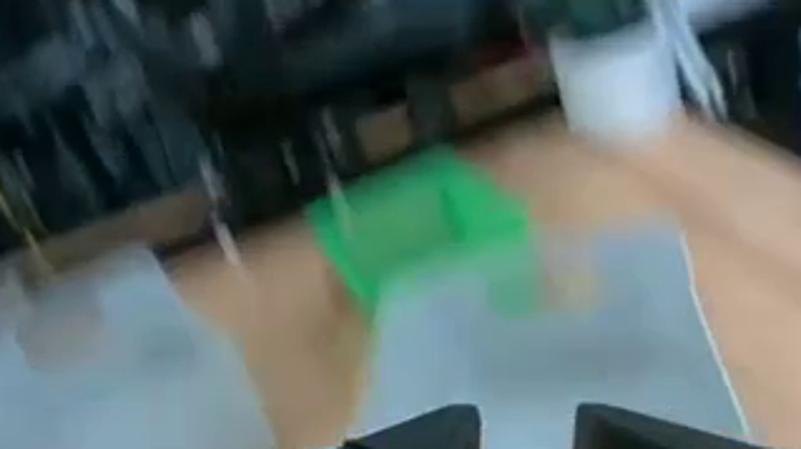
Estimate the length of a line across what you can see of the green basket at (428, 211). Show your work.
Physical size ≈ 14.2 cm
Edges: (334, 263), (495, 186)
Apparent size = √((495 − 334)² + (263 − 186)²) = 178 px
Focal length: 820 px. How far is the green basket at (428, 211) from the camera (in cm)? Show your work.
Distance from the camera = focal length × physical size / apparent size = 820 × 14.2 / 178 = 65.4 cm
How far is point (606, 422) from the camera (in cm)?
9.7
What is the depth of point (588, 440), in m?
0.097
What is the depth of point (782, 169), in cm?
59.5
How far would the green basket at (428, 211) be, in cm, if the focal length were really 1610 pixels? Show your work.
Distance from the camera = focal length × physical size / apparent size = 1610 × 14.2 / 178 = 128.4 cm
